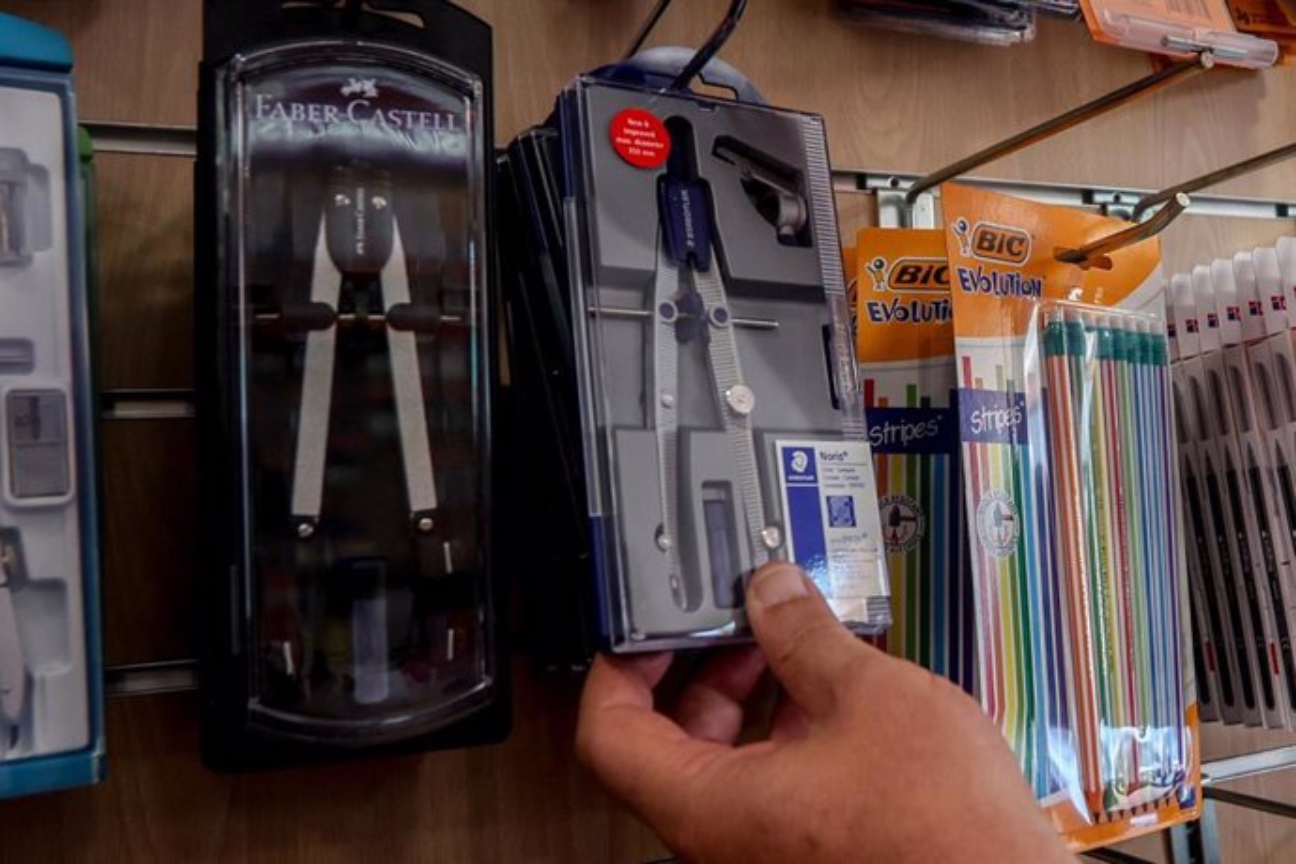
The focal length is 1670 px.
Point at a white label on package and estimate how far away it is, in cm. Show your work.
Position in the image: (833, 519)
Edges: (816, 442), (853, 618)
Size in pixels = sqrt((853 - 816)**2 + (618 - 442)**2) = 180 px
Actual size ~ 5.4 cm
Distance from the camera = focal length * actual size / size in pixels = 1670 * 5.4 / 180 = 50.1 cm
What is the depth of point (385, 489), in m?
0.483
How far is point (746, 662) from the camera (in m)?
0.497
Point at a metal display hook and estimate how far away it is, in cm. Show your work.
Position in the image: (1062, 123)
Edges: (904, 198), (1212, 55)
Size in pixels = sqrt((1212 - 904)**2 + (198 - 55)**2) = 340 px
Actual size ~ 11.8 cm
Distance from the camera = focal length * actual size / size in pixels = 1670 * 11.8 / 340 = 58.0 cm
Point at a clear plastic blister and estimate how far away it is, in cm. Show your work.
Position in the image: (357, 389)
Edges: (340, 40), (369, 739)
Size in pixels = sqrt((369 - 340)**2 + (739 - 40)**2) = 700 px
Actual size ~ 20.2 cm
Distance from the camera = focal length * actual size / size in pixels = 1670 * 20.2 / 700 = 48.2 cm
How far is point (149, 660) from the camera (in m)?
0.524
